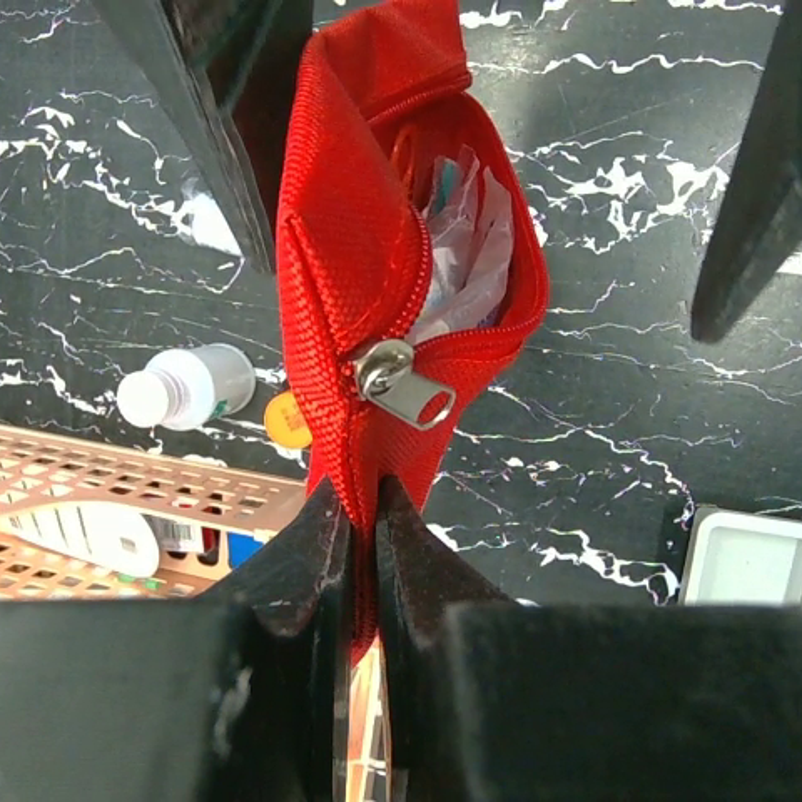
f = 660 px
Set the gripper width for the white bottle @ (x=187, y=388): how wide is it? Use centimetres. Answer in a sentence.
I'd put it at 4.4 centimetres.
